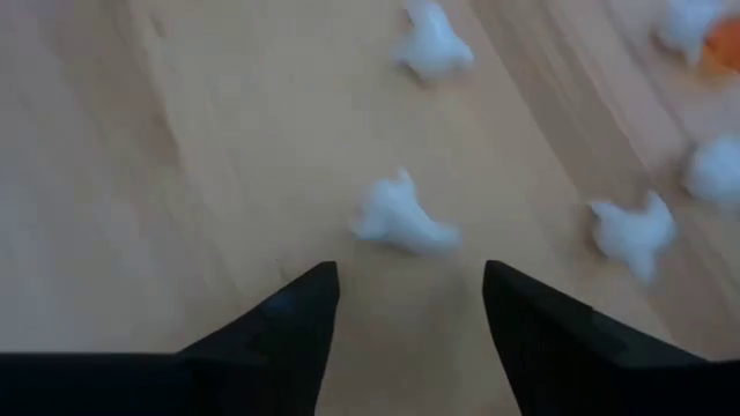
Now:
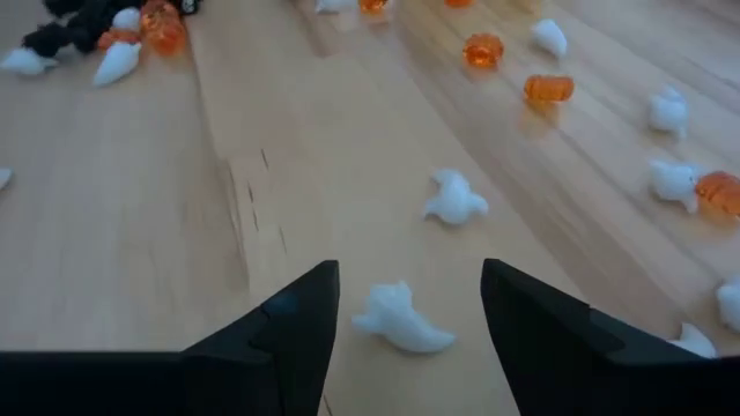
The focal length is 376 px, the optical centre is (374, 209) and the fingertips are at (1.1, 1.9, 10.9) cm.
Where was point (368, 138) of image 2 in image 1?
out of view
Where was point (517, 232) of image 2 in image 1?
[501, 89]
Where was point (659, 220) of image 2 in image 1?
[653, 72]
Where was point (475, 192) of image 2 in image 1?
[457, 34]
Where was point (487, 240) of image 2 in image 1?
[468, 100]
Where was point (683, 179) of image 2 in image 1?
[696, 24]
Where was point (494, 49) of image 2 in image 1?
out of view
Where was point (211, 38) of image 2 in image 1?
out of view
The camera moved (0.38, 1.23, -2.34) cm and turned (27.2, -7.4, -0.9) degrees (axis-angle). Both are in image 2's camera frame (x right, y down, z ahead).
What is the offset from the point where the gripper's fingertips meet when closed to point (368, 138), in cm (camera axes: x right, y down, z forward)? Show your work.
Same point in image 1: out of view, so can't triangulate
Depth by eye ≈ 18.8 cm
Right of the camera = (x − centre x) × depth / focal length = (368 − 374) × 18.8 / 376 = -0.3 cm
Down from the camera = (y − centre y) × depth / focal length = (138 − 209) × 18.8 / 376 = -3.5 cm
From the fingertips = (right, down, depth) − fingertips = (-0.3, -3.5, 18.8) − (1.1, 1.9, 10.9) = (-1.4, -5.4, 7.9) cm
Between the fingers? no
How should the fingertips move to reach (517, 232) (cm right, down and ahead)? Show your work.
Same point in image 1: (501, 89)
Lens distortion: small
With the camera's turn undone = (501, 89) rotated by (-27.2, 7.4, 0.9) degrees = (554, 273)
Parallax in y = 273 − 232 = 41 px
Pixels from centre = 273 − 209 = 64 px
Depth = (focal length × move down − pixels from centre × move ahead) / parallax = (376 × 1.23 − 64 × (-2.34)) / 41 = (462.48 − (-149.76)) / 41 = 612.24 / 41 = 14.9 cm
Right of the camera = (x − centre x) × depth / focal length = (517 − 374) × 14.9 / 376 = 5.7 cm
Down from the camera = (y − centre y) × depth / focal length = (232 − 209) × 14.9 / 376 = 0.9 cm
From the fingertips = (right, down, depth) − fingertips = (5.7, 0.9, 14.9) − (1.1, 1.9, 10.9) = (4.6, -1.0, 4.0) cm
Between the fingers? no
